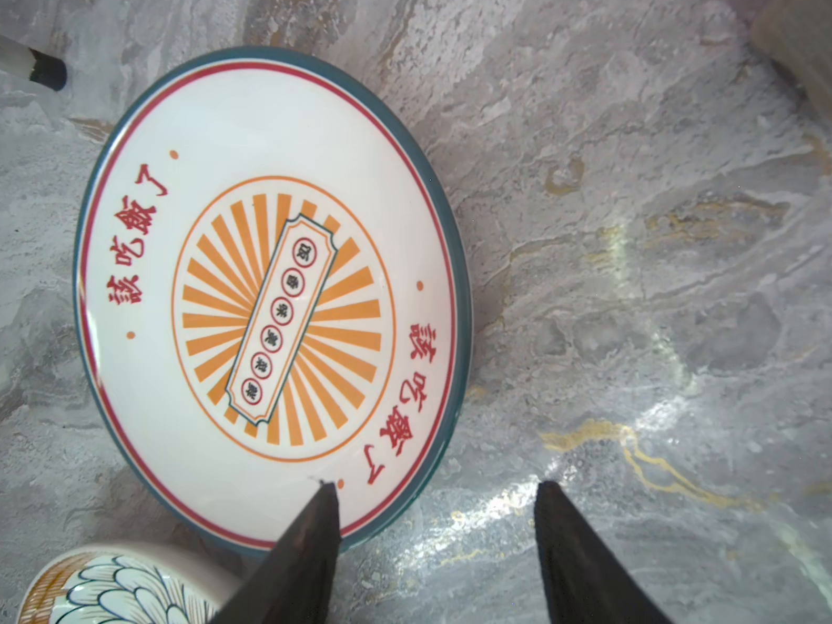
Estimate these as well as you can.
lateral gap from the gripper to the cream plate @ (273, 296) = 7.4 cm to the left
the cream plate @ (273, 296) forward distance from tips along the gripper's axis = 8.8 cm
